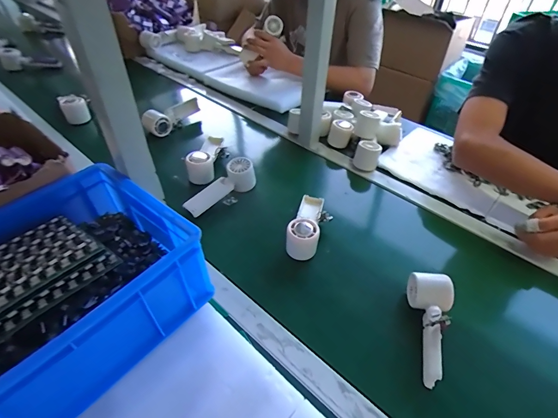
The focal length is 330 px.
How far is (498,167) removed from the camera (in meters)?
0.622

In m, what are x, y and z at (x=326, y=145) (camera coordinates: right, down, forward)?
(0.128, -0.169, 0.865)

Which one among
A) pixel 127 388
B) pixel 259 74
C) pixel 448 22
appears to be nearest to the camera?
pixel 127 388

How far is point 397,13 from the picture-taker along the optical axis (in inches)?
92.90

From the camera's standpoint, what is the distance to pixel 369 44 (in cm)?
105.6

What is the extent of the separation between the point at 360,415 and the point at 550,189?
1.716 feet

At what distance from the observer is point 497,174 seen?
63.4 cm

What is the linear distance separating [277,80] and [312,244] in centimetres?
71.4

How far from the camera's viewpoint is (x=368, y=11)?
39.79 inches

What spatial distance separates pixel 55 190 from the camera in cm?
50.1

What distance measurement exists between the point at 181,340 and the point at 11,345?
0.584 feet

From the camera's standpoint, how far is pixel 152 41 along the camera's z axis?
124.2cm

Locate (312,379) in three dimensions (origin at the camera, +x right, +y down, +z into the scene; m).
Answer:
(0.046, 0.228, 0.433)

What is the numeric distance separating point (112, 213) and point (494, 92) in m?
0.834

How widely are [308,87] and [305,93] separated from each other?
0.055ft

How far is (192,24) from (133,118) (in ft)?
3.571

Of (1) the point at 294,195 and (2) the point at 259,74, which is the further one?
(2) the point at 259,74

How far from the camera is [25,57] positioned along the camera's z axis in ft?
4.002

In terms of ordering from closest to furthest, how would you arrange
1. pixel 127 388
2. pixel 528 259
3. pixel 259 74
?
pixel 127 388 → pixel 528 259 → pixel 259 74

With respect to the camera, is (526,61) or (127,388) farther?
(526,61)

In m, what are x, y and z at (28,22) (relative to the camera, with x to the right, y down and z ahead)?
(-1.113, -0.833, 1.510)

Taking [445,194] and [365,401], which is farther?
[445,194]

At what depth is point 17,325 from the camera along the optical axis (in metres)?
0.354
